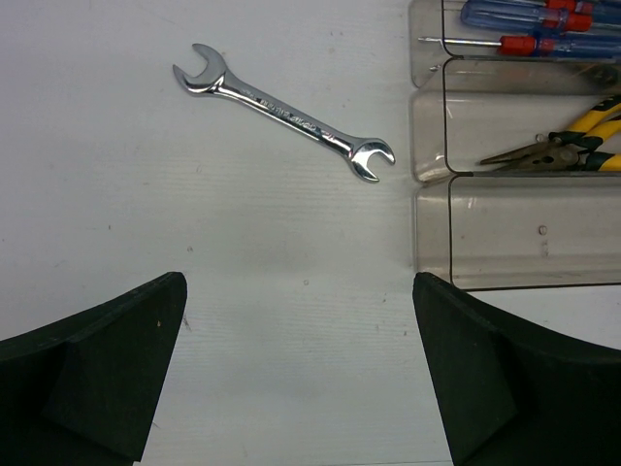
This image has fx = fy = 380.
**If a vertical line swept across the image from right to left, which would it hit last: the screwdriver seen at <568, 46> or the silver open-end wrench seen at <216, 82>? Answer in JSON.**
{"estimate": "the silver open-end wrench"}

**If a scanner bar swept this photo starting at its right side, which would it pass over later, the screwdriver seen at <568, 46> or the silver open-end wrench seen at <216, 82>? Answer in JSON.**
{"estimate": "the silver open-end wrench"}

